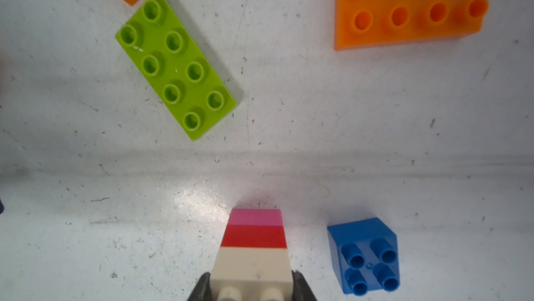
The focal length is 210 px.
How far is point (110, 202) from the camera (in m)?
0.135
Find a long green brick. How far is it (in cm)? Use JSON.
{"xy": [161, 49], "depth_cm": 10.3}
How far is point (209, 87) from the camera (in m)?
0.106
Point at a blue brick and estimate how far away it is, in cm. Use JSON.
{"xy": [363, 242], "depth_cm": 11.0}
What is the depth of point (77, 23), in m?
0.112
